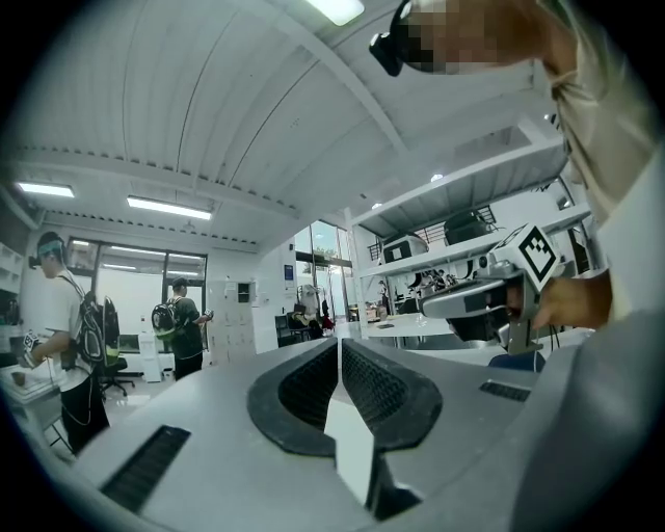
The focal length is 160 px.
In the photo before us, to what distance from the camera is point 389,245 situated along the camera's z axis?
126.0 centimetres

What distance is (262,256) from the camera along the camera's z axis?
416.3 centimetres

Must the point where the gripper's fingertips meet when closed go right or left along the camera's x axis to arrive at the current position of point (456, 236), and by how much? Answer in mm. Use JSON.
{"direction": "right", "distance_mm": 861}

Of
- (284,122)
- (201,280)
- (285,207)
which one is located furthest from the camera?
(201,280)

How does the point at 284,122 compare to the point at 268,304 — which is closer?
the point at 284,122

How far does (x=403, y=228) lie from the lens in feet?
5.060

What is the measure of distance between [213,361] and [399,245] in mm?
3767

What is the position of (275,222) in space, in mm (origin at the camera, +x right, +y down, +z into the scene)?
(-1297, -869, 3143)

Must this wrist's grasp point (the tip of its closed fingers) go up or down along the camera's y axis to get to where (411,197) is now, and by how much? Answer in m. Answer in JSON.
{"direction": "up", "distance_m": 0.509}

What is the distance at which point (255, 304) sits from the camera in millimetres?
3197

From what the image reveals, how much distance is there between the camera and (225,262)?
3445mm

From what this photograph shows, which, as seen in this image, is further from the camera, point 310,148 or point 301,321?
point 301,321

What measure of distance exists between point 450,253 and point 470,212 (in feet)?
1.609

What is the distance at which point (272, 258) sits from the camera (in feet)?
14.405

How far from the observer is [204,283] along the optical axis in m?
3.076

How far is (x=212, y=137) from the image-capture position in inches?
44.54

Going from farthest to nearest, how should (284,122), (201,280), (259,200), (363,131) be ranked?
1. (201,280)
2. (259,200)
3. (363,131)
4. (284,122)

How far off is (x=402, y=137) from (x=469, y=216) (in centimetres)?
126.1

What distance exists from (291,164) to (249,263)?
299.7 centimetres

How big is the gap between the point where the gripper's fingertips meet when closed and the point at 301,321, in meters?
3.942

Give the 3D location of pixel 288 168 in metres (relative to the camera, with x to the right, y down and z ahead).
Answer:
(-0.641, -1.248, 1.830)

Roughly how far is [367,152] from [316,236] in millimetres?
4827

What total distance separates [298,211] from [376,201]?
458.5 centimetres

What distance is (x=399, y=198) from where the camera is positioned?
1.032m

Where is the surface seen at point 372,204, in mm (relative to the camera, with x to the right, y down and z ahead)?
(1553, -2635, 6592)

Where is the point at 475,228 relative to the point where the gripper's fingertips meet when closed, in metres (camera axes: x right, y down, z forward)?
(0.943, -0.300, 0.755)
